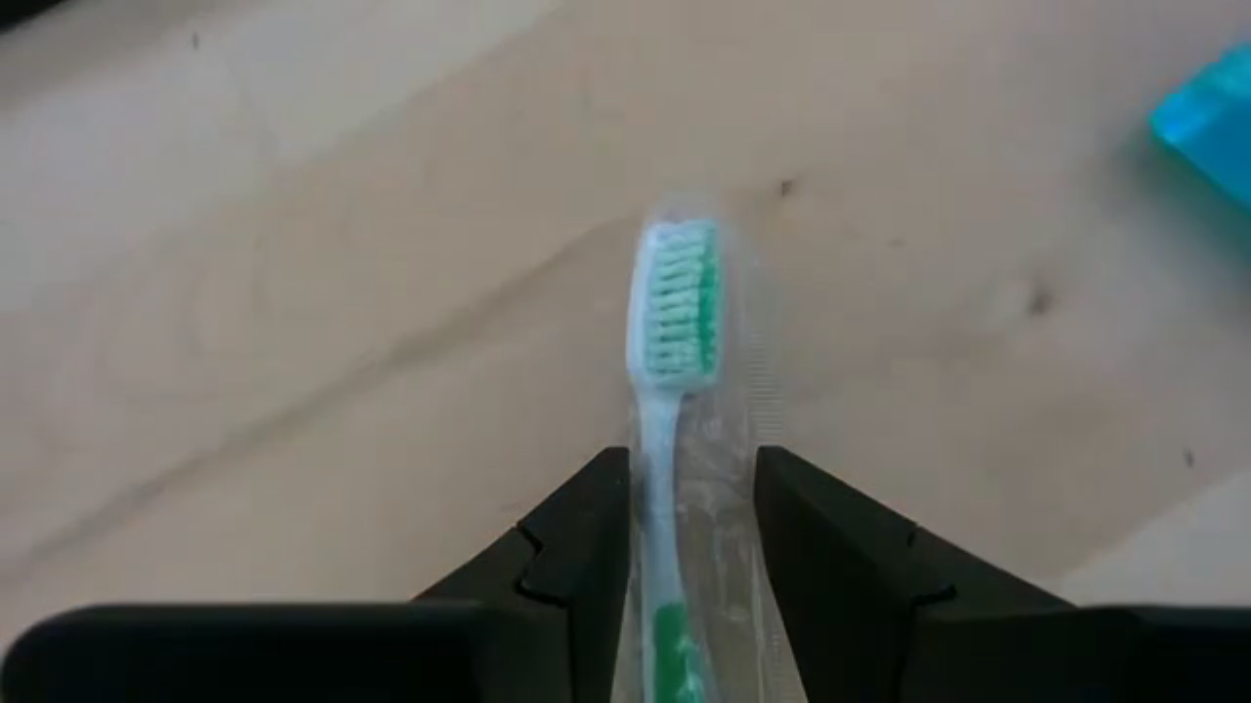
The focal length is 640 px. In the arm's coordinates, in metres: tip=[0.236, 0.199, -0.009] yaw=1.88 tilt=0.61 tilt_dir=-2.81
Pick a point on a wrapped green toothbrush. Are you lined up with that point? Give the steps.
Wrapped green toothbrush: at (677, 311)
Where the gripper would land if it went straight down: (689, 468)
Gap right in the image ≈ -0.002 m
Gap up in the image ≈ 0.025 m
Image right, in the arm's axes = (cos(yaw), sin(yaw)) = (cos(1.88), sin(1.88)) = (-0.304, 0.953)
Image up, in the arm's axes = (-sin(yaw), cos(yaw)) = (-0.953, -0.304)
Move = gap right × image right + gap up × image up = -0.002 × (-0.304, 0.953) + 0.025 × (-0.953, -0.304) = (-0.023, -0.010) m
Goal = tip + move = (0.236, 0.199) + (-0.023, -0.010) = (0.213, 0.189) m
Length of the move = √((-0.023)² + (-0.010)²) = 0.025 m
Lined up (within 0.02 m)? 0.025 ≥ 0.02, so no
